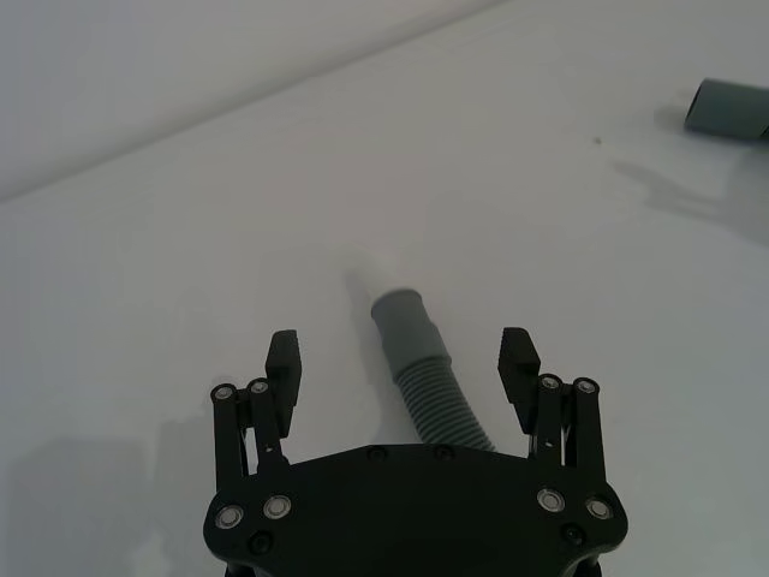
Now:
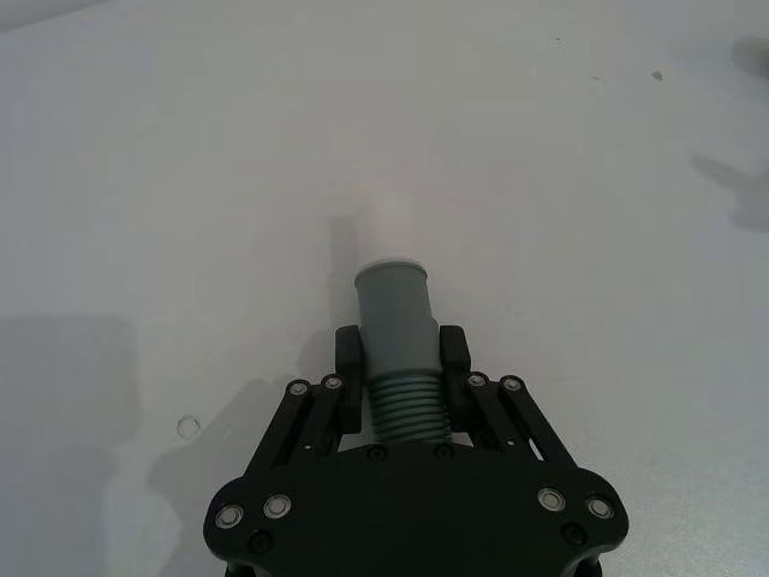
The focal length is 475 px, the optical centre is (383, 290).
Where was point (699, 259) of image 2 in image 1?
[631, 279]
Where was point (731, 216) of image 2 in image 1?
[653, 246]
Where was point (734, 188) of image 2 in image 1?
[655, 224]
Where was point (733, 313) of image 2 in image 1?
[660, 316]
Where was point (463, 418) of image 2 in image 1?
moved
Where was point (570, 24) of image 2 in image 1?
[519, 118]
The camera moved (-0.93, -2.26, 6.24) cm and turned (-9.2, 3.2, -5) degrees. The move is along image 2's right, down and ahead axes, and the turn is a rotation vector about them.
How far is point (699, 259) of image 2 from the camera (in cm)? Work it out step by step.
In image 1: (631, 279)
Lens distortion: small
Corrected for the turn = (631, 279) rotated by (9.2, -3.2, 5) degrees = (604, 224)
Disparity in x = 604 - 699 = -95 px
Pixels from centre = 604 - 383 = 221 px
Depth = (focal length · move right - pixels from centre · move ahead) / disparity = (475 · (-0.93) - 221 · 6.24) / (-95) = (-441.75 - 1379.04) / (-95) = -1820.79 / (-95) = 19.2 cm
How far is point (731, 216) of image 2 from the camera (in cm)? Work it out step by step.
In image 1: (653, 246)
Lens distortion: small
Corrected for the turn = (653, 246) rotated by (9.2, -3.2, 5) degrees = (631, 193)
Disparity in x = 631 - 731 = -100 px
Pixels from centre = 631 - 383 = 248 px
Depth = (focal length · move right - pixels from centre · move ahead) / disparity = (475 · (-0.93) - 248 · 6.24) / (-100) = (-441.75 - 1547.52) / (-100) = -1989.27 / (-100) = 19.9 cm
